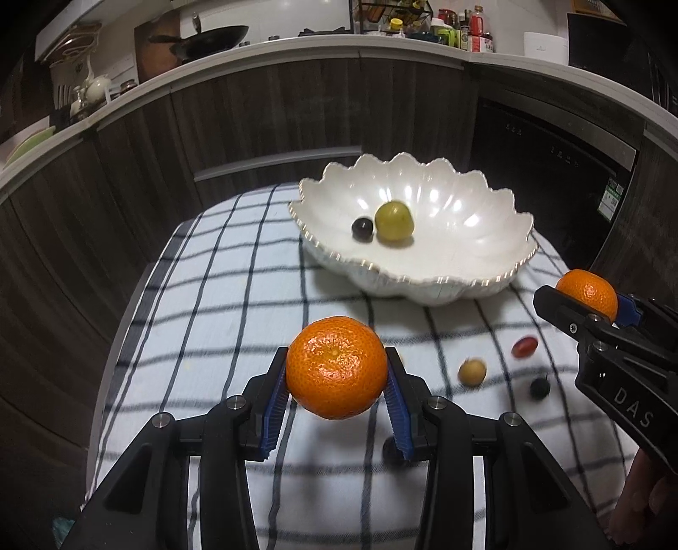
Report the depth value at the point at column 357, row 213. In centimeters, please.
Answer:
35.3 cm
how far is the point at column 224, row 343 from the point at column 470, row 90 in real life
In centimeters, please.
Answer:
99.4 cm
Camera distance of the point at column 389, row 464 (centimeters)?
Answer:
14.9 cm
